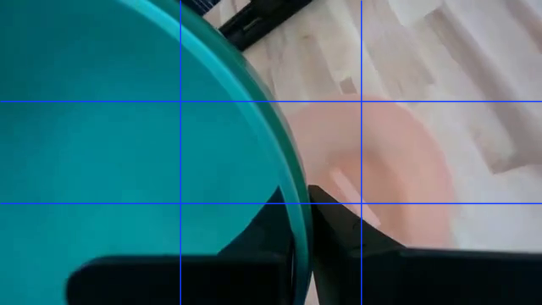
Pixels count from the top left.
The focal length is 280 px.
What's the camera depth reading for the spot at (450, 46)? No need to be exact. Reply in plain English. The z-distance from the camera to the spot at (450, 46) is 272 millimeters.
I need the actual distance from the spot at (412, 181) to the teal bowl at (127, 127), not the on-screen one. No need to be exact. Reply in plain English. The straight-line distance between the spot at (412, 181) and the teal bowl at (127, 127) is 238 millimeters.
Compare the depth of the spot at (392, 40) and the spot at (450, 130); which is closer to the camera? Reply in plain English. From the camera's viewpoint, the closer of the spot at (392, 40) and the spot at (450, 130) is the spot at (450, 130).
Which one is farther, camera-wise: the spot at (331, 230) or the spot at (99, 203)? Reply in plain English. In this photo, of the spot at (331, 230) and the spot at (99, 203), the more distant one is the spot at (99, 203).
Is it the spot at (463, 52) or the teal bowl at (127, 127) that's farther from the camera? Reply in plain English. Depth comparison of the spot at (463, 52) and the teal bowl at (127, 127): the farther is the spot at (463, 52).
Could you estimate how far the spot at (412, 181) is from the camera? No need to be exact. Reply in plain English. The spot at (412, 181) lies at roughly 252 millimeters from the camera.
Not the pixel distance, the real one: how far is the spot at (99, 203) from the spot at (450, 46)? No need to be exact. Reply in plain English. The spot at (450, 46) lies at a distance from the spot at (99, 203) of about 325 millimeters.
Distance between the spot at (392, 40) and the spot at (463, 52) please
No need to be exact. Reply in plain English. The distance of the spot at (392, 40) from the spot at (463, 52) is about 76 millimeters.
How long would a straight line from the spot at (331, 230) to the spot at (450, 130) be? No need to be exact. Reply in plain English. The distance separating the spot at (331, 230) and the spot at (450, 130) is roughly 235 millimeters.
